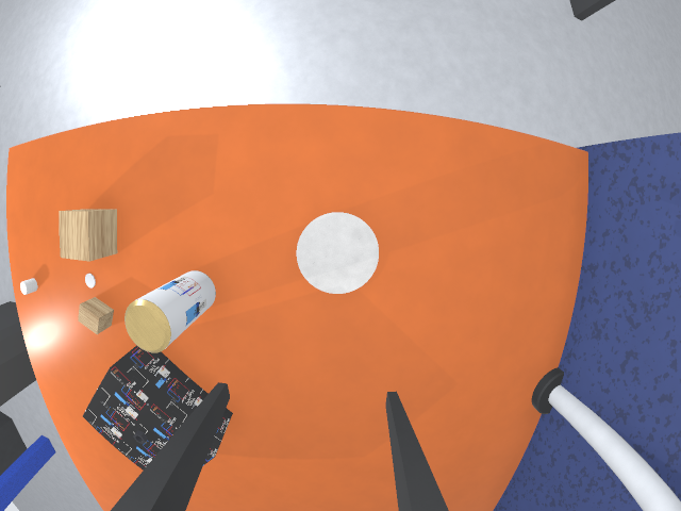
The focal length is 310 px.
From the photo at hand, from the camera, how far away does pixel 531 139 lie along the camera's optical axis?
13.86 inches

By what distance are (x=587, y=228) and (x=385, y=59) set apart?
96.1 centimetres

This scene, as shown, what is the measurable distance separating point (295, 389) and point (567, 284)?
44.4 centimetres

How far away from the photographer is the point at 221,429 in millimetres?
352

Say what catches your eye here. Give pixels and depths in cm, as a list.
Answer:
- coaster (337, 252): 36.2 cm
- cap (29, 286): 33.0 cm
- block (87, 233): 28.5 cm
- coin (89, 280): 35.3 cm
- box (146, 405): 28.6 cm
- nut (139, 437): 28.5 cm

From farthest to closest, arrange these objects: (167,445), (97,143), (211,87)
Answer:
(211,87) > (97,143) > (167,445)

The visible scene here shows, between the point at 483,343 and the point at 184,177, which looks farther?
the point at 483,343

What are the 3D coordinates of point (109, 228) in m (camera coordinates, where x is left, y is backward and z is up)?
(0.310, -0.328, 0.036)

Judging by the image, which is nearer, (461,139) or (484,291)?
(461,139)

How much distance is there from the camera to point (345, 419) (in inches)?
16.01

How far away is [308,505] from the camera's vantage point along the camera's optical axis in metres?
0.44

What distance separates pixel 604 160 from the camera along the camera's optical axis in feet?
1.06

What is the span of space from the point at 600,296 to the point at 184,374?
0.63 metres

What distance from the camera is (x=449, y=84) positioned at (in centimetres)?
101.5

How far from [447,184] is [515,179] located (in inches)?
4.16

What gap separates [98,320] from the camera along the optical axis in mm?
328

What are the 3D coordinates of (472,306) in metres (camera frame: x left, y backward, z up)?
(-0.180, -0.386, -0.069)

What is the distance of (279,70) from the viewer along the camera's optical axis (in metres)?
0.98
